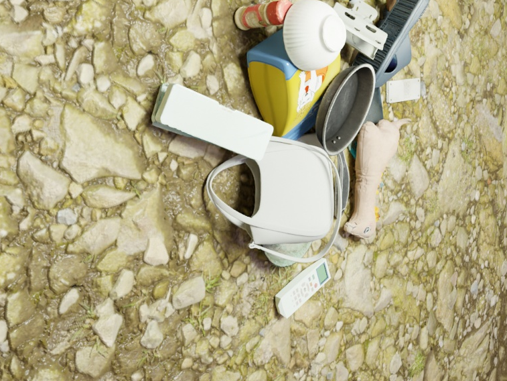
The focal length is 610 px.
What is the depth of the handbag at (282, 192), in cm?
105.3
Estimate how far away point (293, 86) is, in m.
1.072
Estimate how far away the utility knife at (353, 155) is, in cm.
137.2
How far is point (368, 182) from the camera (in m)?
1.310
